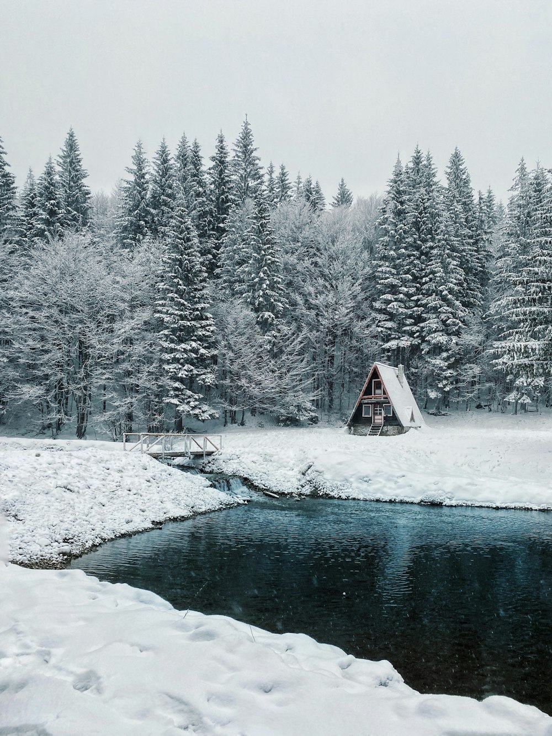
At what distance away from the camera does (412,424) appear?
110 ft

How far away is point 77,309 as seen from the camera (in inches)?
1369

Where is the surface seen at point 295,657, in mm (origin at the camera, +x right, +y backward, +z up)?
(259, -6293, -3831)

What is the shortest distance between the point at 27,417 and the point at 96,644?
37.2 m

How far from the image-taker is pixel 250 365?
38.2 metres

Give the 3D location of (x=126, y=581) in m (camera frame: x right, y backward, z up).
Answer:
(-3.60, -11.45, -5.14)

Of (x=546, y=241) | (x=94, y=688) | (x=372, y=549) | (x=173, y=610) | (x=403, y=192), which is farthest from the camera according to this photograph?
(x=403, y=192)

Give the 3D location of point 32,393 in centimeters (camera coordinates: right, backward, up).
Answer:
(-1654, -3231, -176)

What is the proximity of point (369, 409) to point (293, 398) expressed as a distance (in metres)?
6.27

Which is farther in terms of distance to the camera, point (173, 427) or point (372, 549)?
point (173, 427)

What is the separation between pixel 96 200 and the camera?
6372 centimetres

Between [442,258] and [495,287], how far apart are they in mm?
8415

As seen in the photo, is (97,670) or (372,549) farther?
(372,549)

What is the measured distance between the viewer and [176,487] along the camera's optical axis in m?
20.4

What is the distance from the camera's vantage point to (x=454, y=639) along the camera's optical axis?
29.8 ft

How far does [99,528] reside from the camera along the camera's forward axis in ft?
50.1

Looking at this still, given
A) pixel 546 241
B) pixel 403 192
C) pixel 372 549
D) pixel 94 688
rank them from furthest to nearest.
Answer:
pixel 403 192
pixel 546 241
pixel 372 549
pixel 94 688

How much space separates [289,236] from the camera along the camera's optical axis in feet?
153

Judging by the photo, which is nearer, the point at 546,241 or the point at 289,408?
the point at 546,241

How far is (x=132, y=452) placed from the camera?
22531 millimetres

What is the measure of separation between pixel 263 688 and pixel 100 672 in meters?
1.73

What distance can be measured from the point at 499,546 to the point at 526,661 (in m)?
7.66

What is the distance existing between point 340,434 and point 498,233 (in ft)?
98.8
